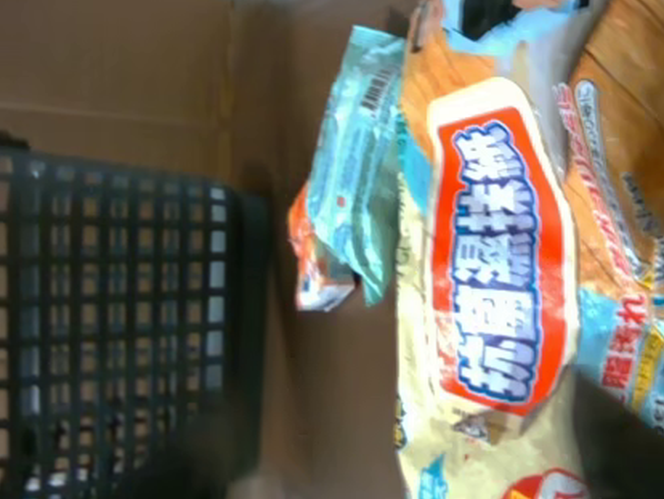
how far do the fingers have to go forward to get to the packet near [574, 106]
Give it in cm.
3.2 centimetres
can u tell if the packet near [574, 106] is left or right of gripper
right
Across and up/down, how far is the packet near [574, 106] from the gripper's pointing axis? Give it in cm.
3.8 centimetres to the right; 5.0 centimetres up
